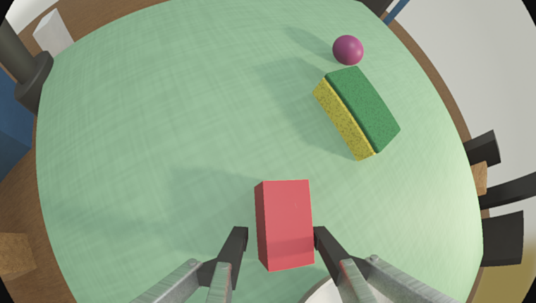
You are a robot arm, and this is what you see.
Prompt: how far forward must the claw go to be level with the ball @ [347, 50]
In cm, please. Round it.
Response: The ball @ [347, 50] is 6 centimeters ahead.

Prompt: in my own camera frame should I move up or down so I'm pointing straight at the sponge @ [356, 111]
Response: Should be up.

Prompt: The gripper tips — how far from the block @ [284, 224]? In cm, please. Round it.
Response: That's about 2 centimeters.

